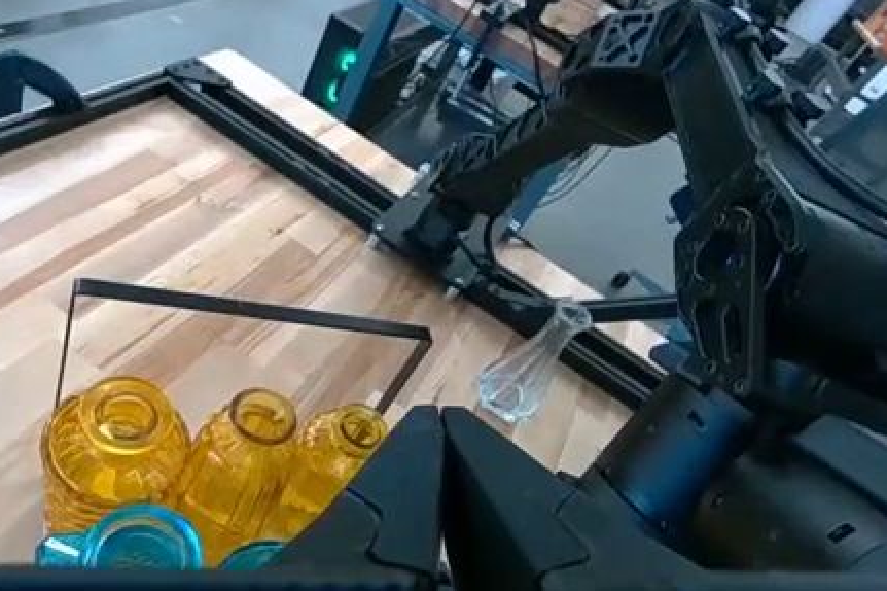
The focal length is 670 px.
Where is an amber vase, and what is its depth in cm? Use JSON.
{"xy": [114, 435], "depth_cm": 32.3}
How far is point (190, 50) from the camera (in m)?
2.759
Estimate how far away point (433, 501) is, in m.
0.072
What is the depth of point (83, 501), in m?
0.321
